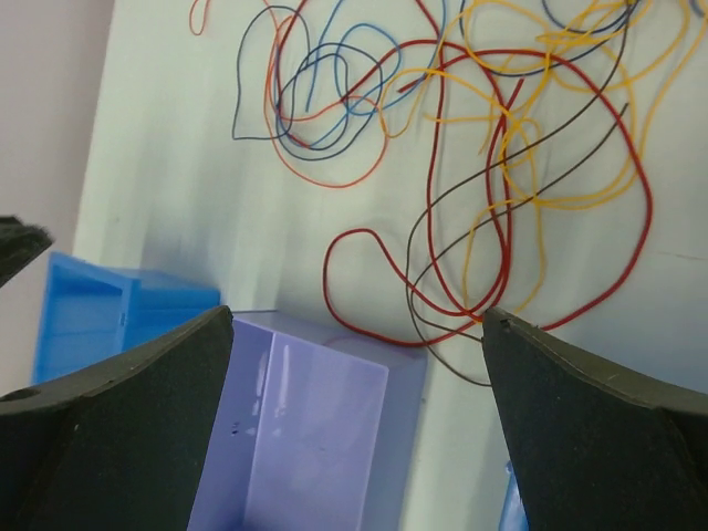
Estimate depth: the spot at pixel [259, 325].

about 344 millimetres

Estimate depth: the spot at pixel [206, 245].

about 486 millimetres

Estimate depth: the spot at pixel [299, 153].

about 424 millimetres

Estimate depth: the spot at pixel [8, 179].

about 589 millimetres

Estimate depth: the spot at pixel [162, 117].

about 543 millimetres

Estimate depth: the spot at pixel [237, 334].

about 383 millimetres

